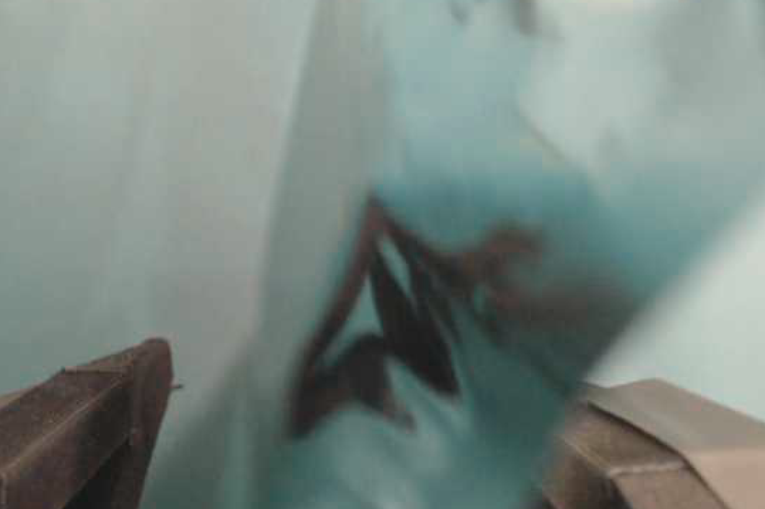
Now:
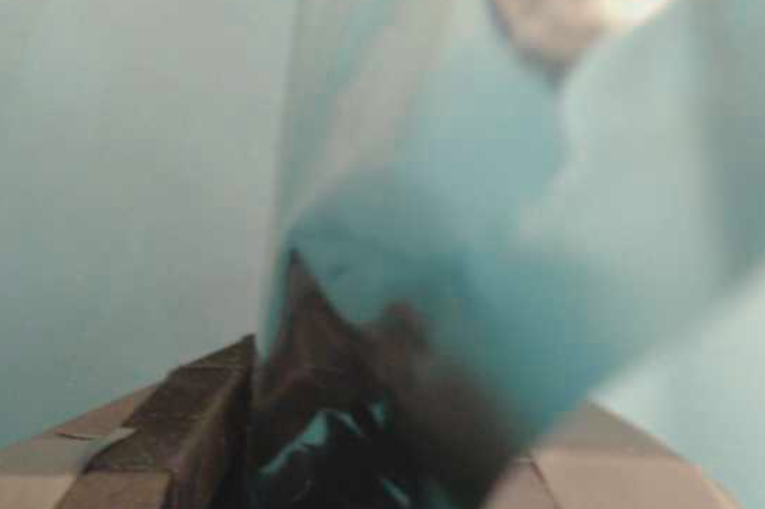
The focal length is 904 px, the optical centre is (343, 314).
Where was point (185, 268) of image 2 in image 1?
[193, 259]
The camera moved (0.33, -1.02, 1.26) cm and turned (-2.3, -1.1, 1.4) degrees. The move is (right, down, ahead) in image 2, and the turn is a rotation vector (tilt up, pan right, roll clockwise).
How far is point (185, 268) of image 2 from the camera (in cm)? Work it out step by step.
In image 1: (193, 259)
Lens distortion: small
With the camera's turn undone = (193, 259) rotated by (2.3, 1.1, -1.4) degrees = (209, 226)
Disparity in y = 226 − 268 = -42 px
Pixels from centre = 226 − 314 = -88 px
Depth = (focal length × move down − pixels from centre × move ahead) / disparity = (904 × (-1.02) − (-88) × 1.26) / (-42) = (-922.08 − (-110.88)) / (-42) = -811.2 / (-42) = 19.3 cm
